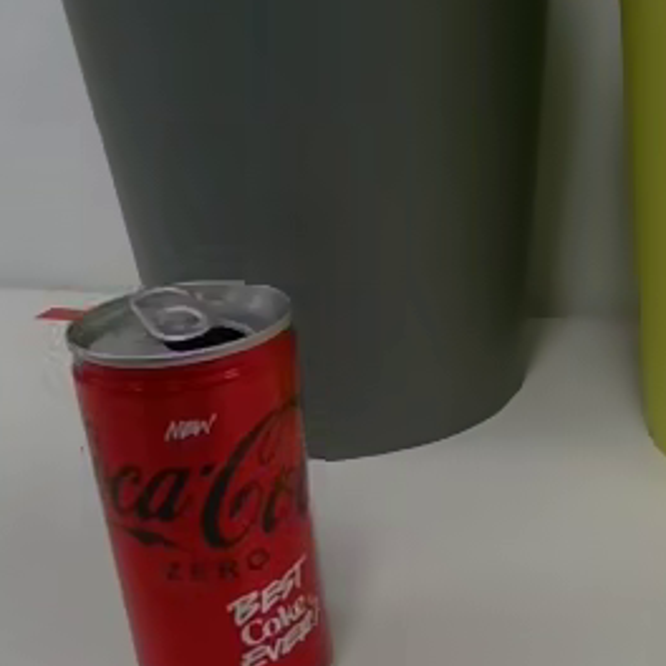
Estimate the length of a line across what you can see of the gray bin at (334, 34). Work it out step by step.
Actual size ≈ 16.4 cm
Edge pixels: (92, 102), (538, 102)
Size in the image = 538 - 92 = 446 px
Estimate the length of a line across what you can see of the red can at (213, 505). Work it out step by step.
Actual size ≈ 4.7 cm
Edge pixels: (106, 523), (305, 490)
Size in the image = √((305 - 106)² + (523 - 490)²) = 202 px
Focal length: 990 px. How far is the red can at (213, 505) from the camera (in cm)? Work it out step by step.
Distance = focal length × actual size / size in the image = 990 × 4.7 / 202 = 23.0 cm
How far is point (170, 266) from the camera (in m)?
0.375
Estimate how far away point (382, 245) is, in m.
0.347
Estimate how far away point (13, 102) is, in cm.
58.2
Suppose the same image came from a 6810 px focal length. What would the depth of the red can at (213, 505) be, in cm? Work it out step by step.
Distance = focal length × actual size / size in the image = 6810 × 4.7 / 202 = 158.5 cm
